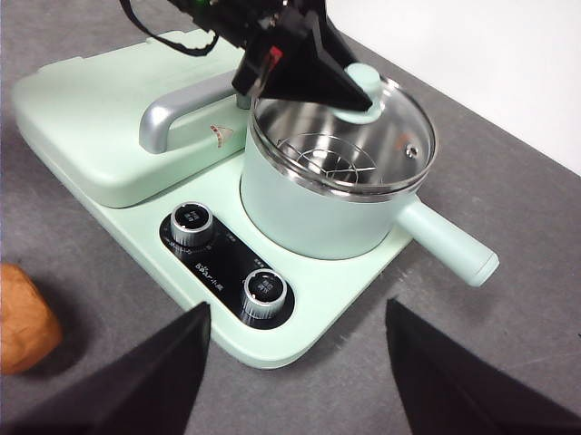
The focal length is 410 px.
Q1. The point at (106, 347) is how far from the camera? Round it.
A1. 33 centimeters

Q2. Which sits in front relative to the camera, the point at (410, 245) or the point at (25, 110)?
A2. the point at (25, 110)

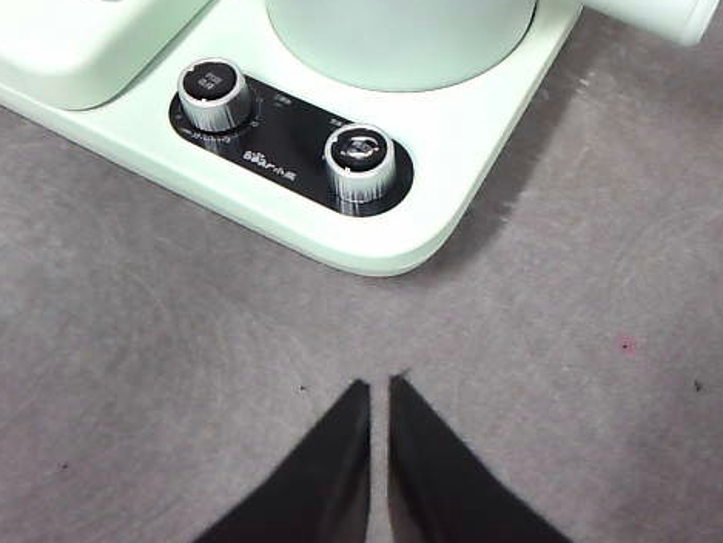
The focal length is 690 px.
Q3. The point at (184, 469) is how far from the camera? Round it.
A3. 33 centimeters

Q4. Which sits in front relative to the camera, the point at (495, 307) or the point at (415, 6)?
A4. the point at (415, 6)

